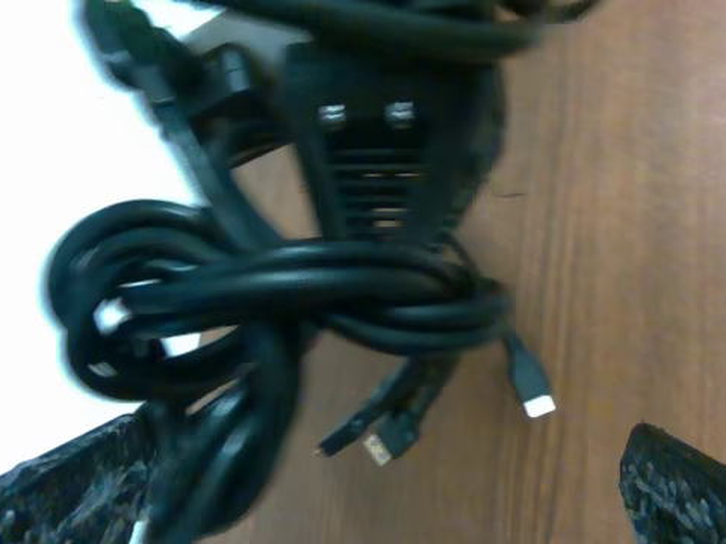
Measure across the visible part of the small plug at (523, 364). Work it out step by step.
Real span ≈ 5.3 cm
Opposite edges: (513, 333), (541, 414)
Span in the image = √((541 − 513)² + (414 − 333)²) = 86 px
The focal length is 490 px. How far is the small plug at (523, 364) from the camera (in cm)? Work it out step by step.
Distance = focal length × real span / span in the image = 490 × 5.3 / 86 = 30.2 cm
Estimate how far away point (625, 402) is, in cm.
27.2
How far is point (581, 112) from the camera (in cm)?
33.0
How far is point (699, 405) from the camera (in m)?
0.25
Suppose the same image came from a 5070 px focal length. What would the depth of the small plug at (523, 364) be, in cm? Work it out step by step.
Distance = focal length × real span / span in the image = 5070 × 5.3 / 86 = 312.5 cm
